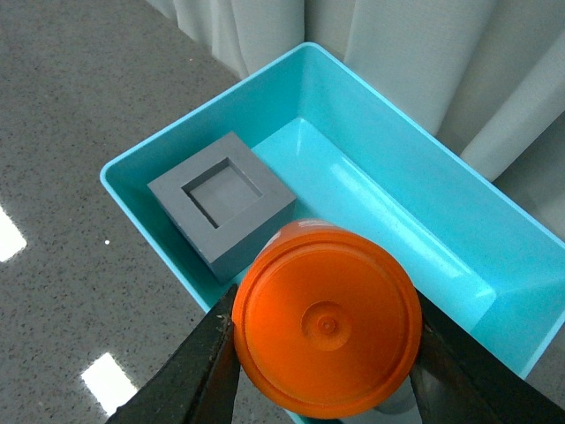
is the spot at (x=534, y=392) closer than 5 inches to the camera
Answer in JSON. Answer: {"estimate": true}
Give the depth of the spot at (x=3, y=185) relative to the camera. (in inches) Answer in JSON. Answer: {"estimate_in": 14.8}
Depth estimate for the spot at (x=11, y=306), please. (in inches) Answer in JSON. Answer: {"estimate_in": 12.8}
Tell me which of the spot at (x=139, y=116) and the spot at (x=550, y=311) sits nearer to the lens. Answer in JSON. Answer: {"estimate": "spot at (x=550, y=311)"}
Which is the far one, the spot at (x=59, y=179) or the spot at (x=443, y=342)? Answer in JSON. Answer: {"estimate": "spot at (x=59, y=179)"}
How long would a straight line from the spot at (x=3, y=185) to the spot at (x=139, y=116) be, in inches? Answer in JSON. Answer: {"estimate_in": 6.4}
